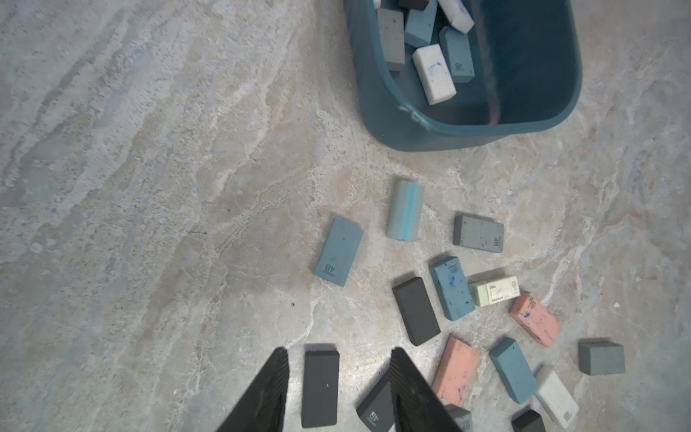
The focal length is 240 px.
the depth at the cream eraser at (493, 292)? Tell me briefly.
206 mm from the camera.
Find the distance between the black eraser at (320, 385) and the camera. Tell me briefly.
About 171 mm from the camera.
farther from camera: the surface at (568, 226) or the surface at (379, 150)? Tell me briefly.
The surface at (568, 226), by depth.
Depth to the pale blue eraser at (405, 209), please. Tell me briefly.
Maybe 190 mm.
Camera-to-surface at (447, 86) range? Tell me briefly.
Maybe 211 mm.
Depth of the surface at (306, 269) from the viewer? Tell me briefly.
Roughly 184 mm from the viewpoint.
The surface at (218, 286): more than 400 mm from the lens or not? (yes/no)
no
